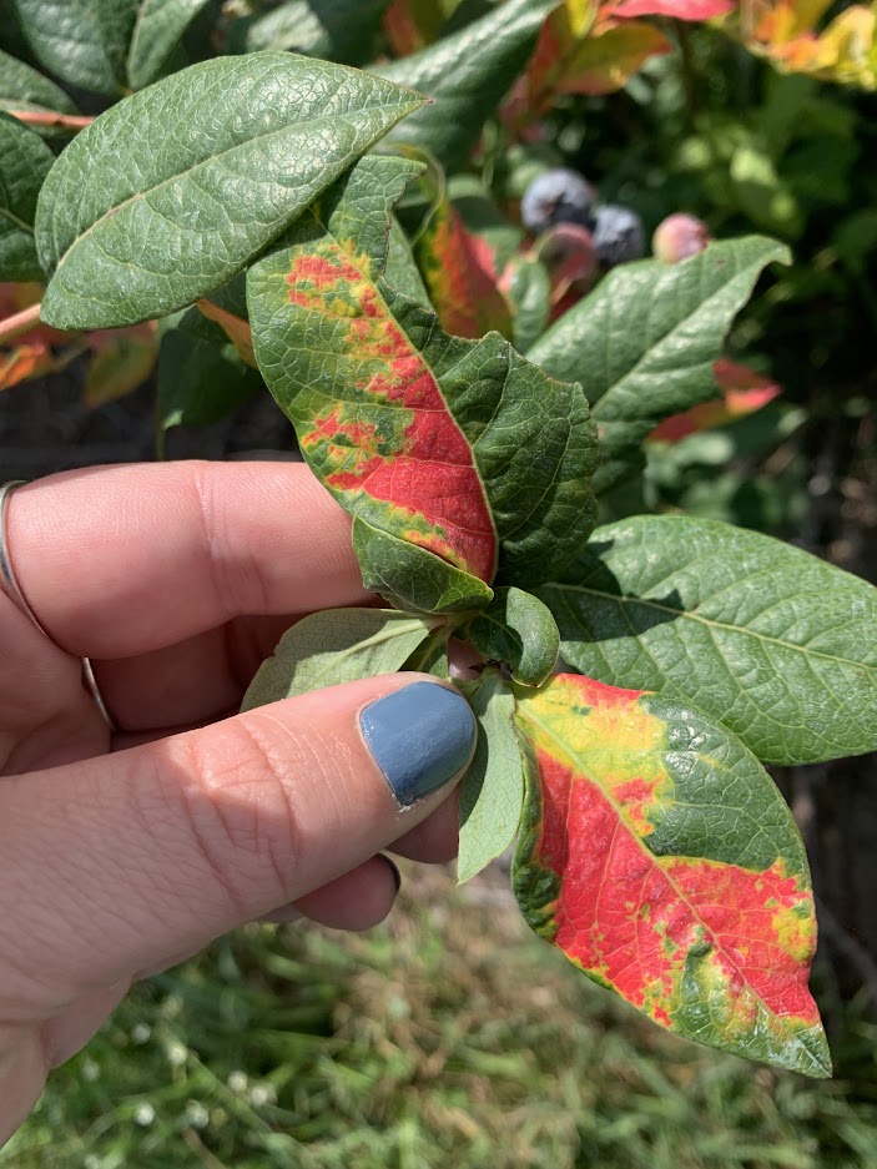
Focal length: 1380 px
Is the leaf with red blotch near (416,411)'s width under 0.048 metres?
Yes.
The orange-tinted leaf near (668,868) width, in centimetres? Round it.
Looks like 3 centimetres.
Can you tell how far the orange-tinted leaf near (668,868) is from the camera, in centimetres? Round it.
The depth is 15 centimetres.
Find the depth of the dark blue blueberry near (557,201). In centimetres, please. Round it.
Somewhere near 22 centimetres.
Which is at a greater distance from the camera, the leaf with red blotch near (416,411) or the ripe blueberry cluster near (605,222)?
I'd go with the ripe blueberry cluster.
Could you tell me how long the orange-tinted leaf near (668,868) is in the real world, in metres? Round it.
Approximately 0.05 metres.
